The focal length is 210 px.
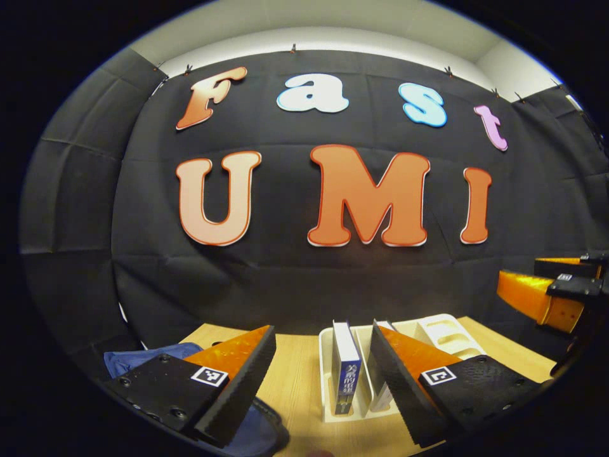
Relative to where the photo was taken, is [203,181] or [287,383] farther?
[203,181]

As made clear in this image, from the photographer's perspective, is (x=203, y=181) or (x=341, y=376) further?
(x=203, y=181)

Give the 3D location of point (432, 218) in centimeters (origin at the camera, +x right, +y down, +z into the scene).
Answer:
(39.7, -3.8, 54.5)

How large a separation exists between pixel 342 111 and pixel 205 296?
0.879m

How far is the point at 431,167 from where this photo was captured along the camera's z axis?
530 millimetres

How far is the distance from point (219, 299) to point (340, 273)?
46.6 centimetres

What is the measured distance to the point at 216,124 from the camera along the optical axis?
0.568 m

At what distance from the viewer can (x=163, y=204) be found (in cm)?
60.3

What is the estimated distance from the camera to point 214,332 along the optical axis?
2.114 feet

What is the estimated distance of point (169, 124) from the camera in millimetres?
576

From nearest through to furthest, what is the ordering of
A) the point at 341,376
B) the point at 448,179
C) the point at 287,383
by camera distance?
the point at 341,376 → the point at 287,383 → the point at 448,179

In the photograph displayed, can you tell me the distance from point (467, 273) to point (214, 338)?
0.973 meters

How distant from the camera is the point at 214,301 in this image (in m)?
0.682

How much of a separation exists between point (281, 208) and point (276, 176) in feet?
0.357

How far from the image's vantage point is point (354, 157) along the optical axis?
54.2 cm

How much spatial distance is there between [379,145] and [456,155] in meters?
0.290

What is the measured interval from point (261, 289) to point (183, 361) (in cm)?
59.8

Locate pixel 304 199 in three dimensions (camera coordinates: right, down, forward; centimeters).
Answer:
(0.0, -9.3, 56.9)

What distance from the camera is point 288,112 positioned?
21.61 inches

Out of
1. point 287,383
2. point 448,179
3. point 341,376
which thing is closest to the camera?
point 341,376

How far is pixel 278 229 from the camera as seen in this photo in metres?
0.588

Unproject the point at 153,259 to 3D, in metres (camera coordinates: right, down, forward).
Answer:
(-0.583, 0.128, 0.611)
